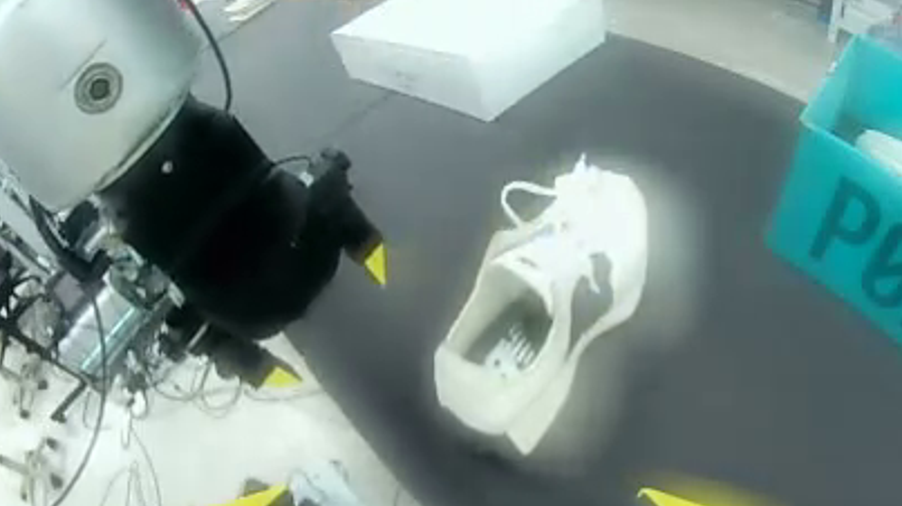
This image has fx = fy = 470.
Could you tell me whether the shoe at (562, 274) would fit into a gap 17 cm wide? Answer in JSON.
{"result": true}
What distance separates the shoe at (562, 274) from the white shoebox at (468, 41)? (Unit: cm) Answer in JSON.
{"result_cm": 41.8}
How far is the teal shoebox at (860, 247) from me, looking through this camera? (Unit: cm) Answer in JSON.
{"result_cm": 30.4}
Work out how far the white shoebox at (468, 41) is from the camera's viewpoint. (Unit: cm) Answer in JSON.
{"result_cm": 55.6}
